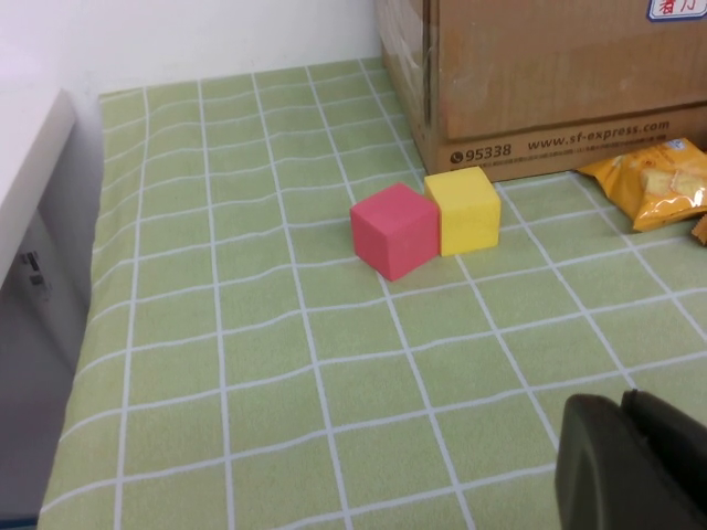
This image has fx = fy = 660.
Input: Does the pink cube @ (394, 229) fall at a range of less than 69 cm from the camera? True or false?
Output: True
Input: What's the 3D distance the spot at pixel (500, 145) to the yellow cube @ (464, 209) (centimetres)?
Output: 7.3 cm
Input: How far is the pink cube @ (394, 229) from the spot at pixel (566, 391) (centimetres)?
Output: 12.5 cm
Input: From where the camera sits, does the yellow cube @ (464, 209) lie nearer than the spot at pixel (566, 391)? True or false?
Output: False
Input: Between the spot at pixel (213, 382) and the spot at pixel (219, 266), which is at greater depth?
Output: The spot at pixel (219, 266)
Input: please estimate depth for the spot at pixel (500, 145)
Answer in centimetres.
Output: 43.3 cm
Input: Would you say the spot at pixel (487, 198) or the spot at pixel (438, 453) is farther from the camera?
Output: The spot at pixel (487, 198)
Input: So how far away from us is the spot at pixel (159, 366) in this picture (centimetres)?
Output: 36.0 cm
